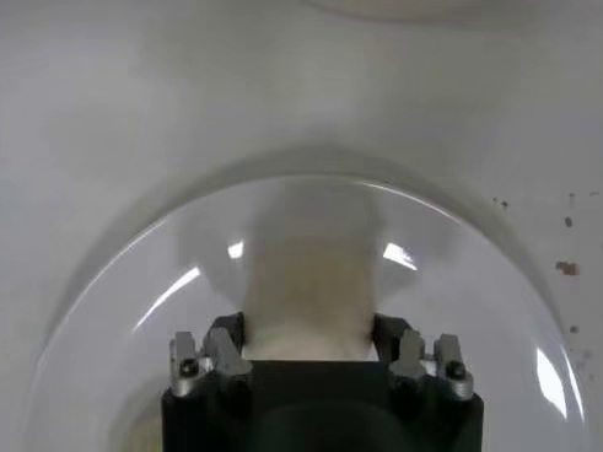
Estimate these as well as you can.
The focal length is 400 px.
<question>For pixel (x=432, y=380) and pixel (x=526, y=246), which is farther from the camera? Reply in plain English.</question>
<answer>Measured from the camera, the farther of pixel (x=432, y=380) and pixel (x=526, y=246) is pixel (x=526, y=246).</answer>
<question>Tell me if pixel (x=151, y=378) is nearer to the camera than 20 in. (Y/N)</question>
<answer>Y</answer>
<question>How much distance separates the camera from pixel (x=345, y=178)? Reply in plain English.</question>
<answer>The scene depth at pixel (x=345, y=178) is 9.1 in.</answer>
